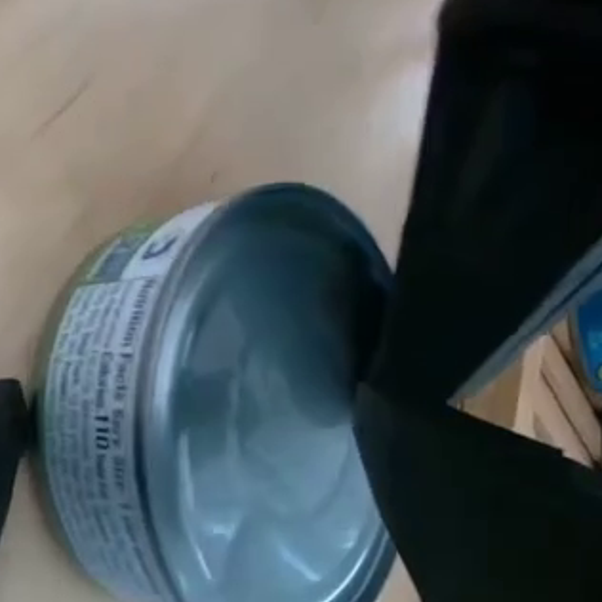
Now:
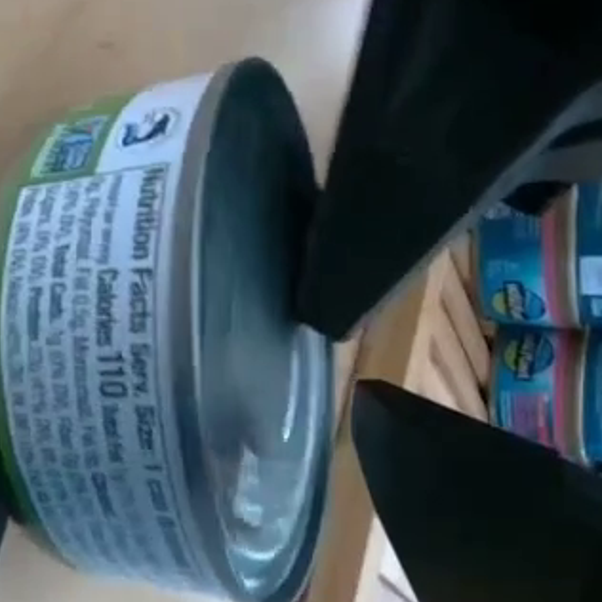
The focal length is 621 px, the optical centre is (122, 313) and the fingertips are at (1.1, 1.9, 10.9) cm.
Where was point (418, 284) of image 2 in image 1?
[515, 361]
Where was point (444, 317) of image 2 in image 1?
[548, 393]
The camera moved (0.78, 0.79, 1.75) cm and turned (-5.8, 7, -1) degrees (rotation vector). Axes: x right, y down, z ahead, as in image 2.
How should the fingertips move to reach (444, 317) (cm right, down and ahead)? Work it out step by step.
Match in image 1: (548, 393)
Lens distortion: small, but there's too little parallax to triangulate reliably
Depth by eye ≈ 30.9 cm
Right of the camera ≈ 16.2 cm
Down from the camera ≈ 0.2 cm
From the fingertips = (right, down, depth) − fingertips = (16.2, 0.2, 30.9) − (1.1, 1.9, 10.9) = (15.1, -1.7, 20.0) cm
If I closed now, would that point be between the fingertips? no
